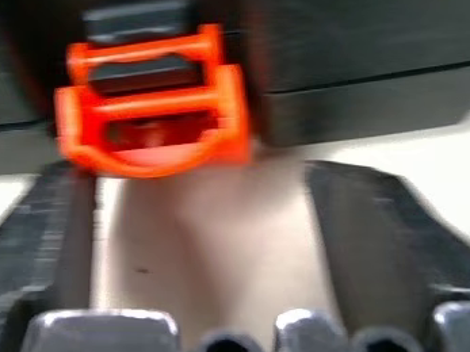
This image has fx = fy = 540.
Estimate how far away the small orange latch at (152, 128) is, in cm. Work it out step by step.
Physical size ≈ 2.3 cm
Edges: (140, 42), (160, 176)
Size in pixels = √((160 - 140)² + (176 - 42)²) = 135 px
Distance from the camera = focal length × physical size / size in pixels = 540 × 2.3 / 135 = 9.2 cm
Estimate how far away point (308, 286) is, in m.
0.107
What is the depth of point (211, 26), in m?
0.087
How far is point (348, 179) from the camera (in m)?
0.091
